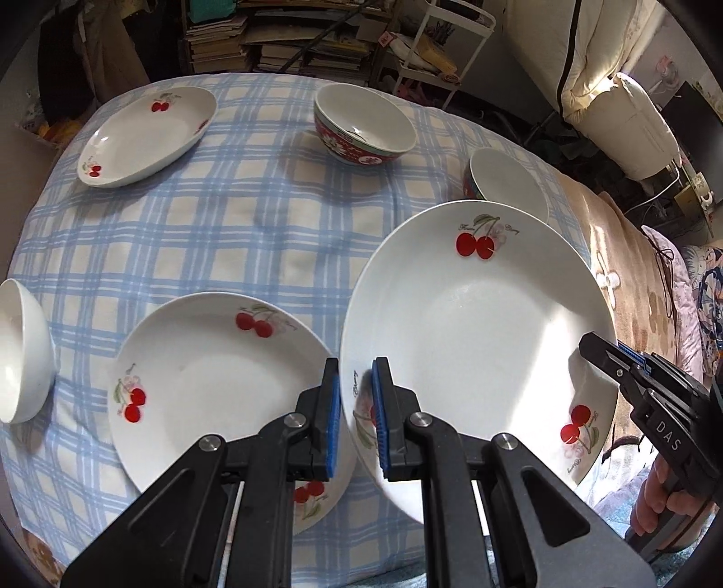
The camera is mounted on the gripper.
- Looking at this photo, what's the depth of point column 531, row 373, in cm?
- About 14.7 centimetres from the camera.
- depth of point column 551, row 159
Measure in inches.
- 40.9 inches.
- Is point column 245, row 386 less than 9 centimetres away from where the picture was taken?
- no
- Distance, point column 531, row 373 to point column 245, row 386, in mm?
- Around 196 millimetres.
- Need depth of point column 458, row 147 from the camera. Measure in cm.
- 31.1 centimetres or so.
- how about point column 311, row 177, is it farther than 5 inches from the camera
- yes
